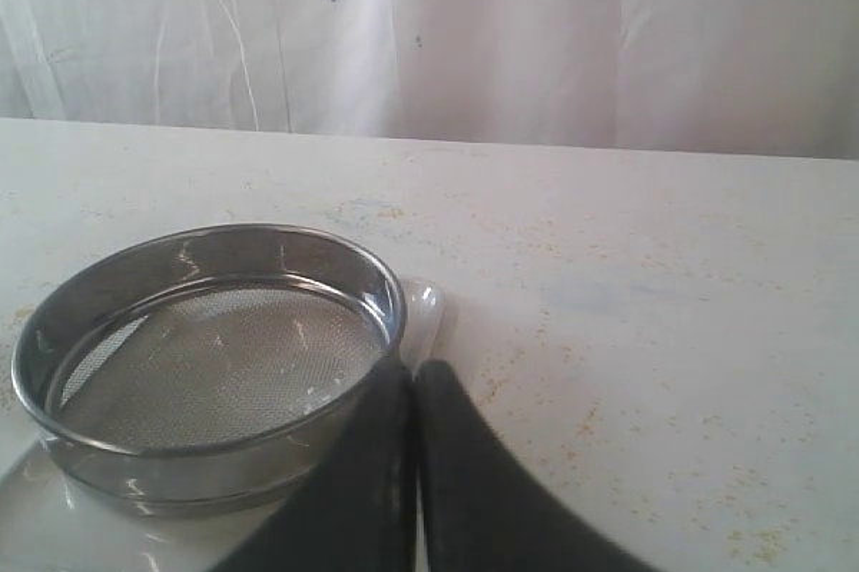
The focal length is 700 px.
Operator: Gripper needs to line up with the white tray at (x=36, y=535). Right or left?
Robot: left
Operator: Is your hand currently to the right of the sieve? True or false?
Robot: True.
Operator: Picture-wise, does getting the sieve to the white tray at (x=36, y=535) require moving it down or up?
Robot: down
